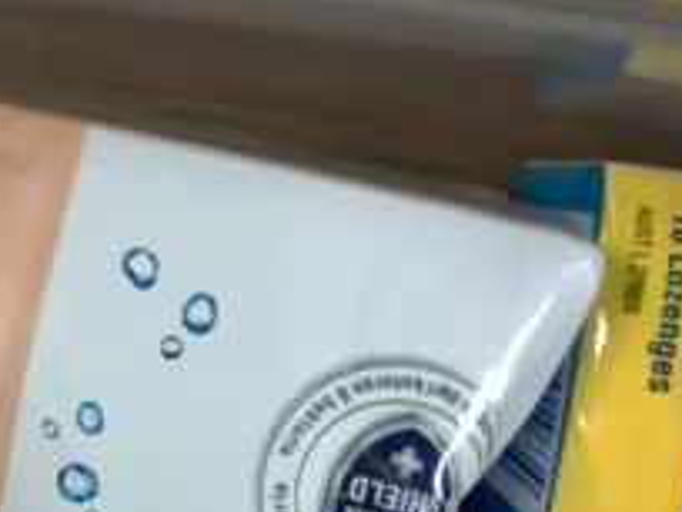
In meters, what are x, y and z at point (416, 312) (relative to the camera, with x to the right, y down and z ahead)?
(0.006, 0.005, 0.100)

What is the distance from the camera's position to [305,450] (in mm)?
100

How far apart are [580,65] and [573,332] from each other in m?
0.054

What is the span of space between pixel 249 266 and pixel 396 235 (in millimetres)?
13

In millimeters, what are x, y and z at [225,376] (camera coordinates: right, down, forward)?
(-11, 11, 98)

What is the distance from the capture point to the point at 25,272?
0.097m

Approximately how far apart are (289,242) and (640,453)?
0.038m

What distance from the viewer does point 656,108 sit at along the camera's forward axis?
148 mm

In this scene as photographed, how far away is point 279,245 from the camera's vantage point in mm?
99

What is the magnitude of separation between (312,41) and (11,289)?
6.1cm

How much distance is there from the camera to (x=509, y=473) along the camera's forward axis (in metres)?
0.113

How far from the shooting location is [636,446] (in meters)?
0.109

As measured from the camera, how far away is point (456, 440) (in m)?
0.101

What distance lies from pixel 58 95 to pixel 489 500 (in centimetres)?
7.3

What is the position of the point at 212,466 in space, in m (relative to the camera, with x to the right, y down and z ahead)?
(-0.012, 0.019, 0.099)

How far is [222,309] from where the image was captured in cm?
9.8

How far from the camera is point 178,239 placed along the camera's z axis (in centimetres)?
9.8
